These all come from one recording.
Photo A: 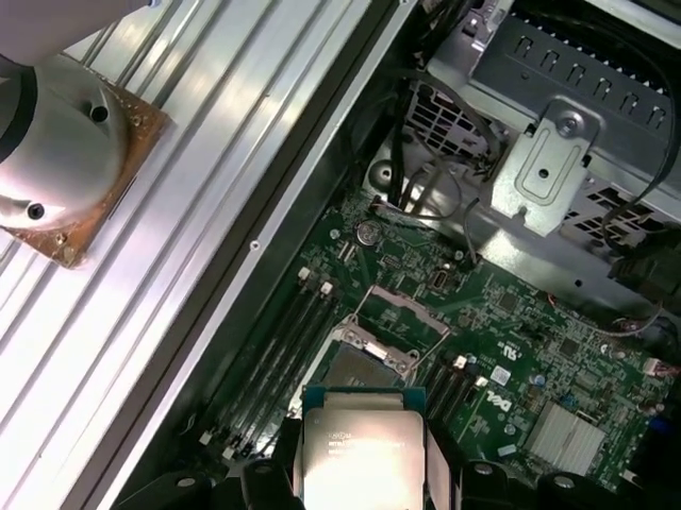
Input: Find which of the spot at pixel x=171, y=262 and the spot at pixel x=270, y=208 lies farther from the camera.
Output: The spot at pixel x=171, y=262.
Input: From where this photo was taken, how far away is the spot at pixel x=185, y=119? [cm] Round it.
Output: ~37 centimetres.
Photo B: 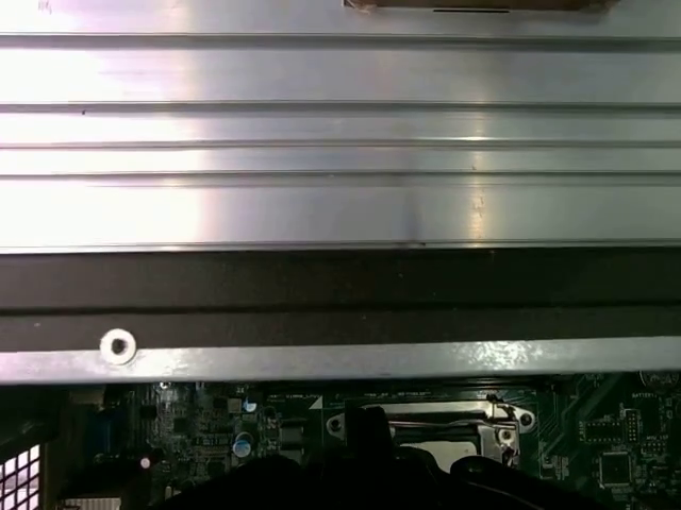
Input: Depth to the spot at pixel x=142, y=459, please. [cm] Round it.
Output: ~20 centimetres.
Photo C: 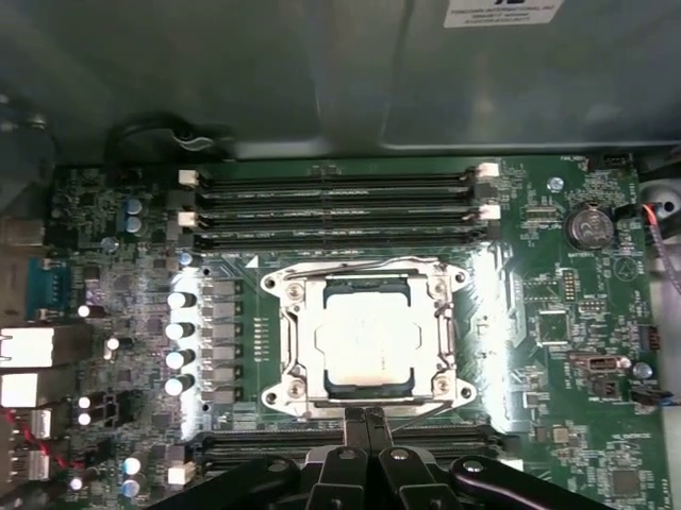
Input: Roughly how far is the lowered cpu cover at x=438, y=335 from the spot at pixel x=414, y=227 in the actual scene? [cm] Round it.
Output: ~5 centimetres.
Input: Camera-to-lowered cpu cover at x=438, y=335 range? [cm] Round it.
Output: ~20 centimetres.
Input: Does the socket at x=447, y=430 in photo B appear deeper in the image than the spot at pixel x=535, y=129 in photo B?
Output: No.
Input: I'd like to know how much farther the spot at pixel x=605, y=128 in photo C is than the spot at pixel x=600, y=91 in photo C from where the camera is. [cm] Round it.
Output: ~3 centimetres.
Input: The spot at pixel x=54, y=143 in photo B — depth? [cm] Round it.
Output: ~23 centimetres.
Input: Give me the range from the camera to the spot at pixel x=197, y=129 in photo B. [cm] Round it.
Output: ~23 centimetres.
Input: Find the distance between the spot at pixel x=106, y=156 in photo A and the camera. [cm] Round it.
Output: ~34 centimetres.
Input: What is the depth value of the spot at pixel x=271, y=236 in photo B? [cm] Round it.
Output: ~23 centimetres.
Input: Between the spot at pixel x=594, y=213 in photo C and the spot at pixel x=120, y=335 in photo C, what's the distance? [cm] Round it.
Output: ~24 centimetres.
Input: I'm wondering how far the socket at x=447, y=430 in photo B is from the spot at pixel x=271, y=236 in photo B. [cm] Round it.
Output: ~13 centimetres.
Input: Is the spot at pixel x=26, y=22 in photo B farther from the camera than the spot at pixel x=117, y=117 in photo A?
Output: No.
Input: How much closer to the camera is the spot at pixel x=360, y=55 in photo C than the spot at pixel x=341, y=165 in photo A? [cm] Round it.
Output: 18 centimetres.
